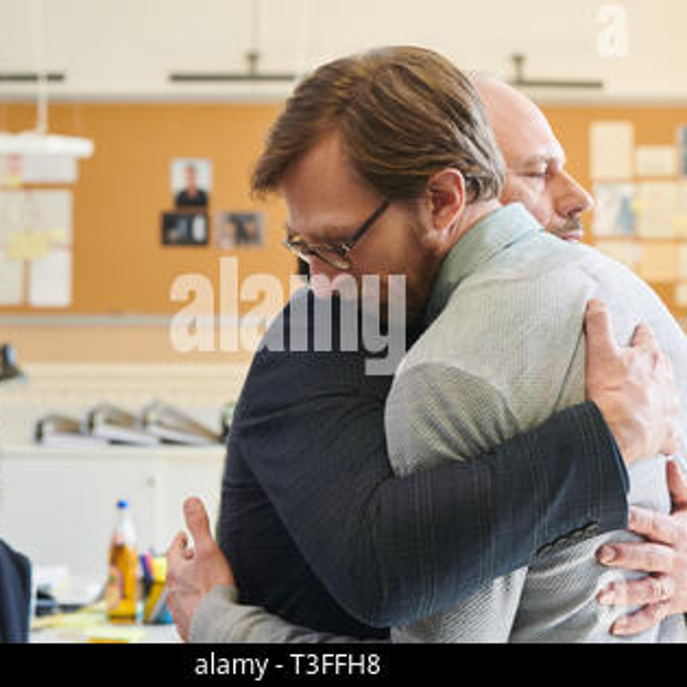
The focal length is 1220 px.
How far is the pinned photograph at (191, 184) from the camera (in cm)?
771.9
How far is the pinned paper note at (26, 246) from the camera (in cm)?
777.0
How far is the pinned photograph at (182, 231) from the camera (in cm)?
772.7
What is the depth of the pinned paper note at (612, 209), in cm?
750.4
